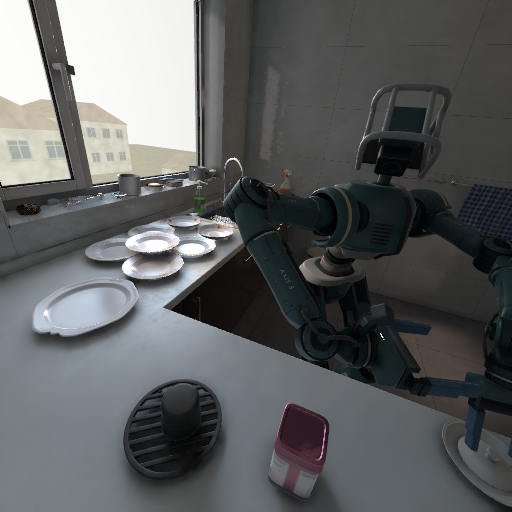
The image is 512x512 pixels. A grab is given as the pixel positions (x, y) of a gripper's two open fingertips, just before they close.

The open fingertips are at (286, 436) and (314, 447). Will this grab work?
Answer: No

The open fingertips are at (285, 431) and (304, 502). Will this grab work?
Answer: No

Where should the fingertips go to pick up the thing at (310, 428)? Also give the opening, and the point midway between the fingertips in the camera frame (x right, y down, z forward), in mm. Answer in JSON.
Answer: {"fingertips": [[274, 429], [328, 455]], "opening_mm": 90, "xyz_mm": [73, 305, 396]}

